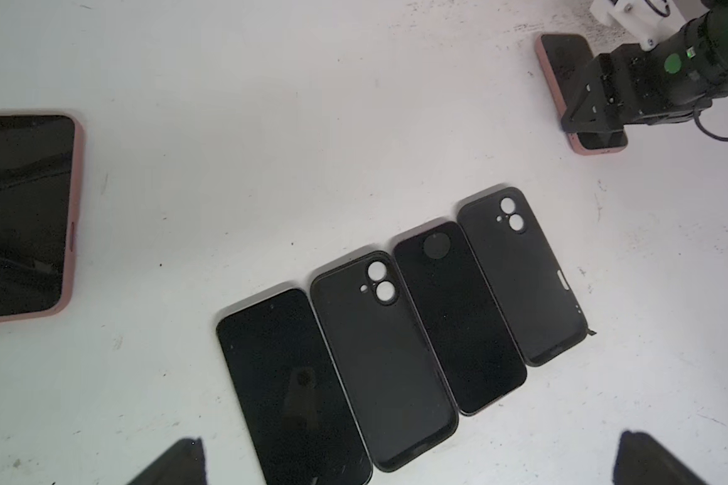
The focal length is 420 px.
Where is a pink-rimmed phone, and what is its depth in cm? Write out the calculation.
Location: (5, 275)
Edges: (1, 321), (19, 112)
Span in pixels = sqrt((19 - 1)^2 + (321 - 112)^2) = 210 px
Real span ≈ 15.1 cm
Distance = focal length * real span / span in pixels = 420 * 15.1 / 210 = 30.2 cm
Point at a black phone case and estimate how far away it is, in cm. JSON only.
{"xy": [541, 311], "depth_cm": 38.9}
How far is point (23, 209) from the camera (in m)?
0.31
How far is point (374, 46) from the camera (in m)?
0.45
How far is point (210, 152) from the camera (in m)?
0.37
